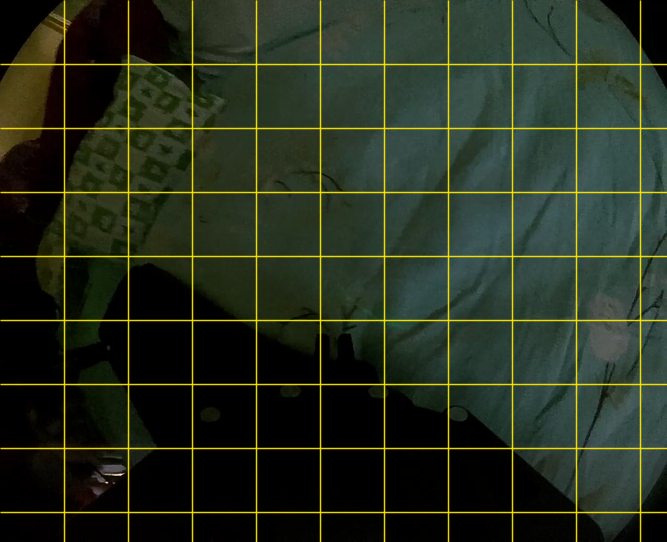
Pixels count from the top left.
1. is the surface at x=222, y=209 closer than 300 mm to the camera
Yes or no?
yes
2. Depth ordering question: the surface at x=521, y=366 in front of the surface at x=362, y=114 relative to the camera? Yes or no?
yes
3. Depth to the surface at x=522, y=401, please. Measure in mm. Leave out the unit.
78
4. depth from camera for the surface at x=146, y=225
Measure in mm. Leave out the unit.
301
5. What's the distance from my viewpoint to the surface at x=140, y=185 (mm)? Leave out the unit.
271
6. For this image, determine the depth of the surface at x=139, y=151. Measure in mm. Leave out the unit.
250
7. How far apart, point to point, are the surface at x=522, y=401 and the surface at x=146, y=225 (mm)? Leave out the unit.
440
